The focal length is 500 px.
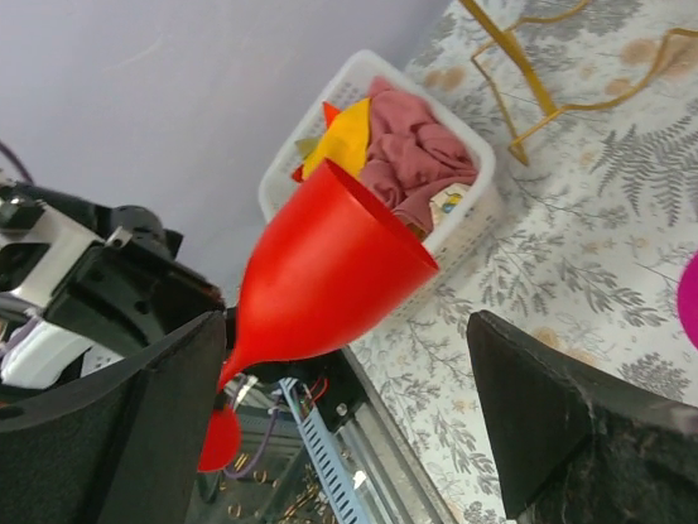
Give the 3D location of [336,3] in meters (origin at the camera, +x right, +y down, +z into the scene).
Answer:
(-0.019, -0.383, 0.721)

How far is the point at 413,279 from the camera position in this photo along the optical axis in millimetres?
236

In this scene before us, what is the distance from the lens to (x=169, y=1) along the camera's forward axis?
63.4 cm

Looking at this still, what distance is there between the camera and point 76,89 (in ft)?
2.12

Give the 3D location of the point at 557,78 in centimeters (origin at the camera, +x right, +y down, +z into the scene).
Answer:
(23.5, -20.7, 55.0)

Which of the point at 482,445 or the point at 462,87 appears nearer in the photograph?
the point at 482,445

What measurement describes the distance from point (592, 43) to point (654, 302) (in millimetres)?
300

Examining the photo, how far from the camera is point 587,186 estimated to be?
484 mm

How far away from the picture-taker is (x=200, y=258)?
2.858 ft

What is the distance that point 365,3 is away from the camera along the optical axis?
73.8cm

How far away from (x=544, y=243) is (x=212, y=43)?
517 millimetres

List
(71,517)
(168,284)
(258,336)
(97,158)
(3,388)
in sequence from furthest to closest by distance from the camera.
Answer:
(97,158) > (3,388) > (168,284) > (258,336) > (71,517)

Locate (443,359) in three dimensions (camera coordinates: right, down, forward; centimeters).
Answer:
(10.3, 10.6, 54.0)

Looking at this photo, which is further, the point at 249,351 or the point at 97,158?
the point at 97,158

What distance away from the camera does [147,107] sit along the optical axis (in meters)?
0.70

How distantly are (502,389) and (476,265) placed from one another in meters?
0.45

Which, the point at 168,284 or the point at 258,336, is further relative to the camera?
the point at 168,284

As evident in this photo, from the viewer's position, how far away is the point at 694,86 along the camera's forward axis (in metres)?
0.44

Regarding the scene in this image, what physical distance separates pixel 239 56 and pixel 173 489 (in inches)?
27.79

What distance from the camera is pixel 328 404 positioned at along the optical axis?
63.6 cm

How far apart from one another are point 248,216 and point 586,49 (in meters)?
0.57

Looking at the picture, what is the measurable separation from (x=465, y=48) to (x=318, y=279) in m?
0.57

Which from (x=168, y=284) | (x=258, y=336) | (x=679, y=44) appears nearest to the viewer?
(x=258, y=336)
